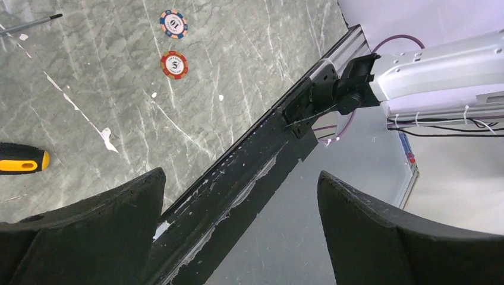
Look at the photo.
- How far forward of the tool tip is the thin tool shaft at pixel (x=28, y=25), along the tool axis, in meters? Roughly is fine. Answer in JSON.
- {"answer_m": 0.19}
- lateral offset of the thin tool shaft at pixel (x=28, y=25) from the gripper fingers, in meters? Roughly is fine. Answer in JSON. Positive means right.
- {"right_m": -0.23}
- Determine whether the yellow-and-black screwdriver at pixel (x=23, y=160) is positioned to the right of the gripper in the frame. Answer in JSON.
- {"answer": false}
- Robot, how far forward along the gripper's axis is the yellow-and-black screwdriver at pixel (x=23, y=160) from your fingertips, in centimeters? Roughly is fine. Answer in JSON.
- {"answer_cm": 6}
